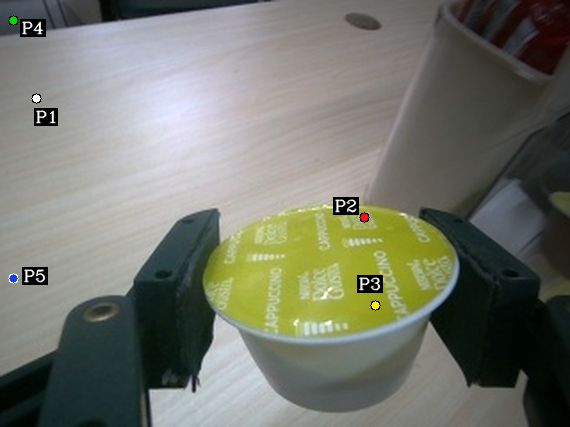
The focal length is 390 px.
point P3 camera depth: 6.2 centimeters
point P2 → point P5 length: 21.0 centimeters
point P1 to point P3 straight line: 34.6 centimeters
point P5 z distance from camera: 21.0 centimeters
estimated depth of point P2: 8.9 centimeters
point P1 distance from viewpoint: 30.9 centimeters
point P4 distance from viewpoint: 145.7 centimeters
